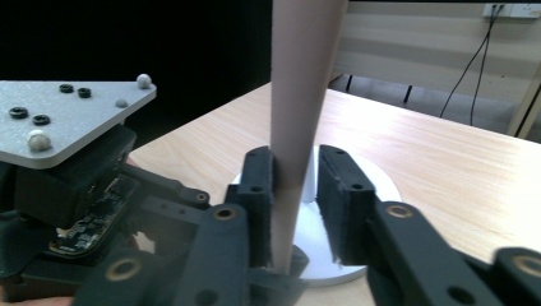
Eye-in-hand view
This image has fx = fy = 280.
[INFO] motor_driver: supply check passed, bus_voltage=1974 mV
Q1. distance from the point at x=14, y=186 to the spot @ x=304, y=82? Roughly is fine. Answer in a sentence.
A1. A string stretched from the point at x=14, y=186 to the spot @ x=304, y=82 would measure 107 mm.

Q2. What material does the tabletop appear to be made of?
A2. The tabletop appears to be made of light-coloured wood.

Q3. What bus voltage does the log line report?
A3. The log line reports a bus voltage of 1974 mV.

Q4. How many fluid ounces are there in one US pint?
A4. 16 fluid ounces

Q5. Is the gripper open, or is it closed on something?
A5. The gripper is closed on a long, pale object.

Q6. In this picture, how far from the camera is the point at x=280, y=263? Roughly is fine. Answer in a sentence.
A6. The image puts the point at x=280, y=263 at a depth of 133 mm.

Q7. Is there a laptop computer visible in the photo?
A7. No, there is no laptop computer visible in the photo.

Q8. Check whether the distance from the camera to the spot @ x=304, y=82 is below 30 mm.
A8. No.

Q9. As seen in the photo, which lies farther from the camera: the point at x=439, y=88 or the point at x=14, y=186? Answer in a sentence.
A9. As for the point at x=439, y=88 and the point at x=14, y=186, the farther away is the point at x=439, y=88.

